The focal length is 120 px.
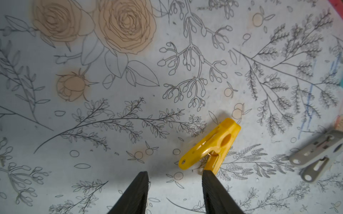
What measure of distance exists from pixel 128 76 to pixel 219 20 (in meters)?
0.076

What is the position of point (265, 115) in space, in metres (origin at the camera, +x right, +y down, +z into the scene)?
(0.082, 0.007, 0.105)

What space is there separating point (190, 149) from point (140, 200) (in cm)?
4.9

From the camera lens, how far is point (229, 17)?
87 mm

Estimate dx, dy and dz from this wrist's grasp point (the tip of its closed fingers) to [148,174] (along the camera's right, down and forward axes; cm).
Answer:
(-2.1, 0.4, 0.7)

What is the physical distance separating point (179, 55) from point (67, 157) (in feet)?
0.364

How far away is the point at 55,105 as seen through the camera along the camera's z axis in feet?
0.275

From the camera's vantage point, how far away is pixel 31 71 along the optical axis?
3.09 inches

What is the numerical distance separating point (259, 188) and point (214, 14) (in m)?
0.154

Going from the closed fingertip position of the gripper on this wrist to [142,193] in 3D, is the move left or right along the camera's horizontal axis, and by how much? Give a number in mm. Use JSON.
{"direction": "left", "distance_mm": 20}

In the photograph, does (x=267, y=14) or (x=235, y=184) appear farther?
(x=235, y=184)

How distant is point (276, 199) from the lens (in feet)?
0.413

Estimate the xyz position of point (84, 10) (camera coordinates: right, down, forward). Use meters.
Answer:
(-0.056, -0.057, 0.076)

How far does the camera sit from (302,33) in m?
0.096

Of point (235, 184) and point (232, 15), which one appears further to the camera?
point (235, 184)

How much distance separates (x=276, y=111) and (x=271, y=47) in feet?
0.168

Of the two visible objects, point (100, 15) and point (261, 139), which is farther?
point (261, 139)

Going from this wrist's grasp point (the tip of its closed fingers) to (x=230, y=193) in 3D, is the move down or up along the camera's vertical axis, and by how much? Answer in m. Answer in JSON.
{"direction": "down", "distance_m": 0.028}

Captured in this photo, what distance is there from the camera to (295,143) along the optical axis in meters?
0.115

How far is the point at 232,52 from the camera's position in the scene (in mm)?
92

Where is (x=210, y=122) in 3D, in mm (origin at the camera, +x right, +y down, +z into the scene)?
(31, 13, 101)

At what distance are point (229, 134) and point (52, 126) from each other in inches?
5.18

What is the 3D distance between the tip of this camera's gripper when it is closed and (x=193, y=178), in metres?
0.025

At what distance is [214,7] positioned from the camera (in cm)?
8.5

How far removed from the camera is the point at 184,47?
0.087 metres
